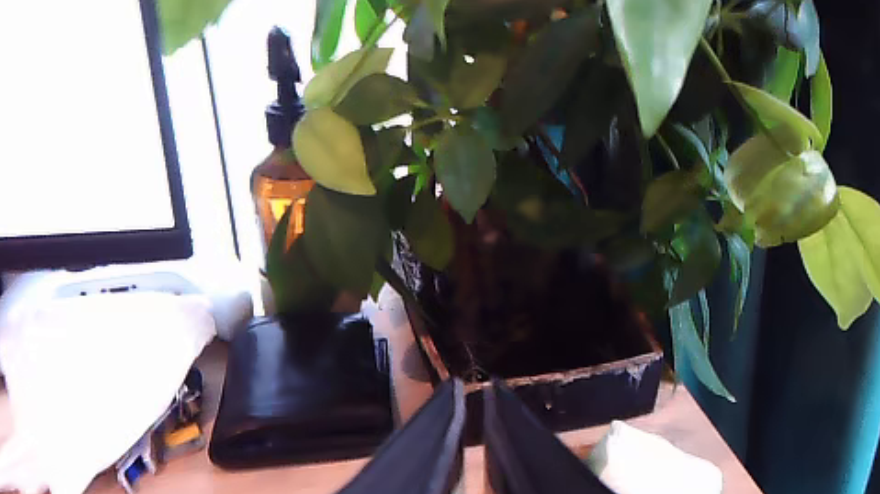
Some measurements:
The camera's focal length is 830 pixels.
The estimated width of the flat black case at (x=302, y=388) is 9.1cm.
The depth of the crumpled white cloth at (x=89, y=381) is 43.6cm.
The flat black case at (x=302, y=388) and the amber bottle at (x=282, y=188) sit about 11.7cm from each other.
Of the amber bottle at (x=282, y=188) and the potted plant at (x=579, y=133), the shallower in depth is the potted plant.
The camera sees the flat black case at (x=302, y=388) at a depth of 45.4cm.
